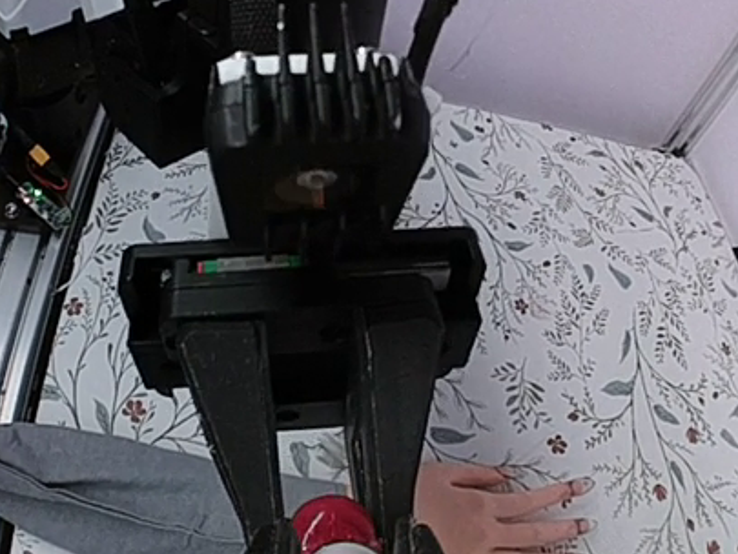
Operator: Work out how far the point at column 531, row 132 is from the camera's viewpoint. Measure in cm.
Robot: About 68.8 cm
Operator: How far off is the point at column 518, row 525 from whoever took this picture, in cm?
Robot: About 38.9 cm
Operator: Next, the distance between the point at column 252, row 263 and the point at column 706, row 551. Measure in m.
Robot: About 0.478 m
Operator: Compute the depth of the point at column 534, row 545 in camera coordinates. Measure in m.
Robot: About 0.389 m
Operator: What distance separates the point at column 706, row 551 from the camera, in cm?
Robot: About 43.4 cm
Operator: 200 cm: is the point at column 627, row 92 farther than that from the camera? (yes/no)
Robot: No
